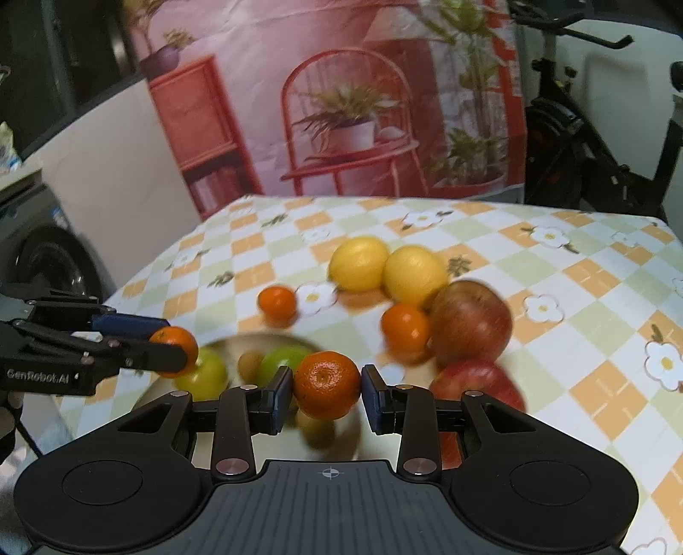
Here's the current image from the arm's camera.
The camera sees the spot at (522, 178) at a depth of 108.2 centimetres.
Comparing the spot at (452, 178) and the spot at (164, 60), the smaller distance from the camera belongs to the spot at (164, 60).
Judging by eye, the spot at (367, 132) is 89.0 centimetres from the camera.
